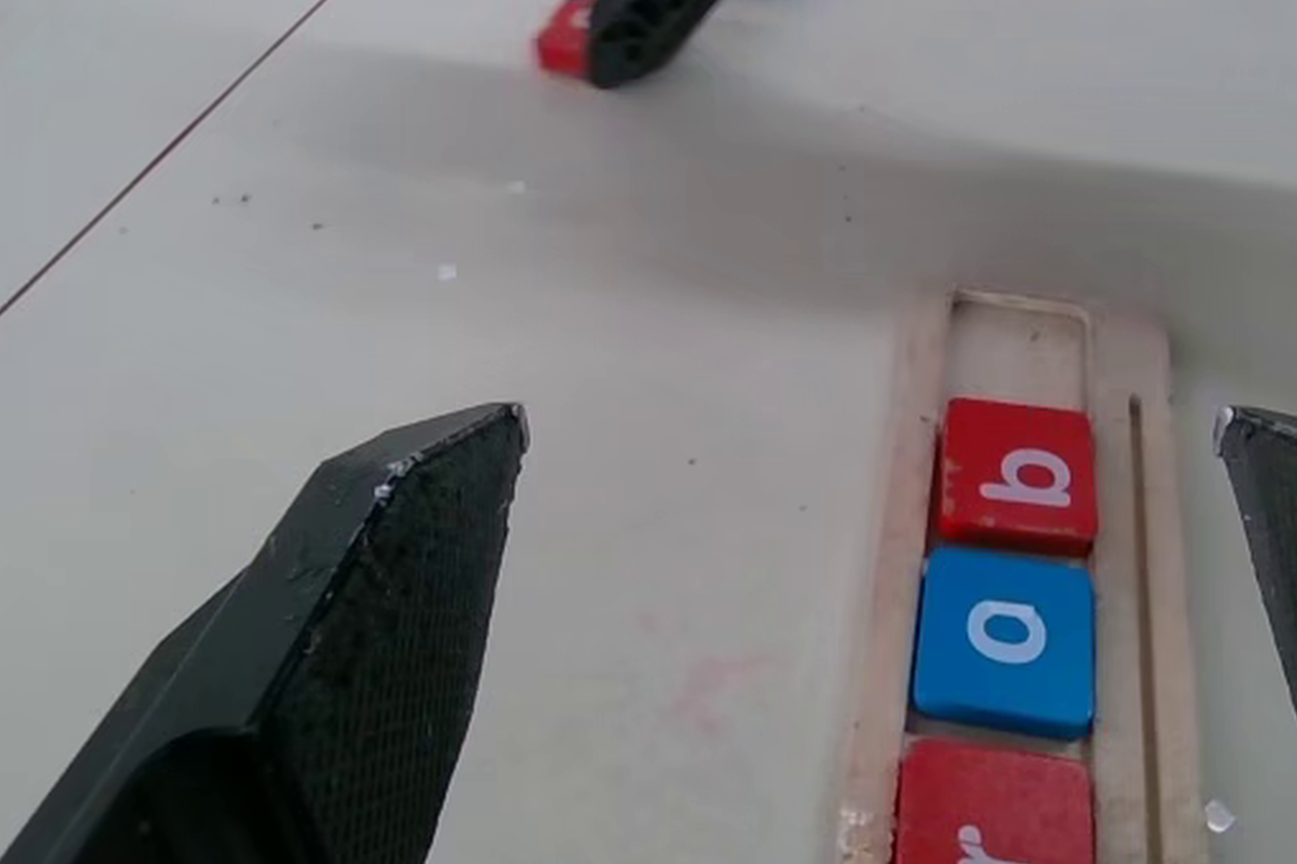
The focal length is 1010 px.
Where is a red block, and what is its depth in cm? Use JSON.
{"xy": [995, 824], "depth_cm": 16.2}
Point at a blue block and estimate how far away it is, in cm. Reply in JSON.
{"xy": [1005, 620], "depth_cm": 18.5}
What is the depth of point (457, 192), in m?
0.277
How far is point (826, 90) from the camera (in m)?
0.308
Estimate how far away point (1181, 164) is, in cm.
28.8
